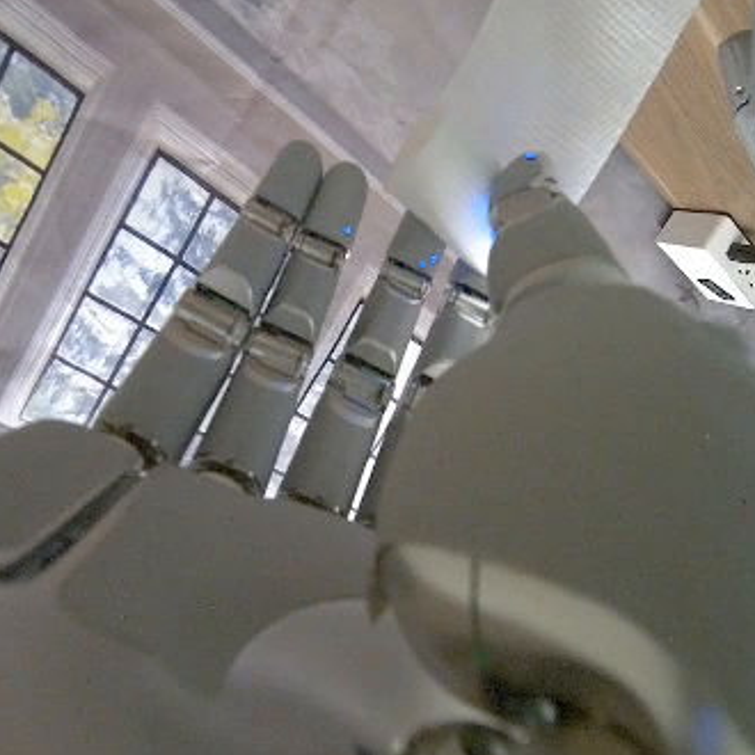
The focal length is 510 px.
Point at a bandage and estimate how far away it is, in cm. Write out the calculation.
Pixel: (566, 60)
Edges: (472, 41), (625, 128)
Apparent size = √((625 - 472)² + (128 - 41)²) = 176 px
Real size ≈ 4.0 cm
Distance from the camera = focal length × real size / apparent size = 510 × 4.0 / 176 = 11.6 cm
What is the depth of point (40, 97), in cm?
40.6
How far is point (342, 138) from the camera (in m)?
0.485
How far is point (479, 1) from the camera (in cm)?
49.7
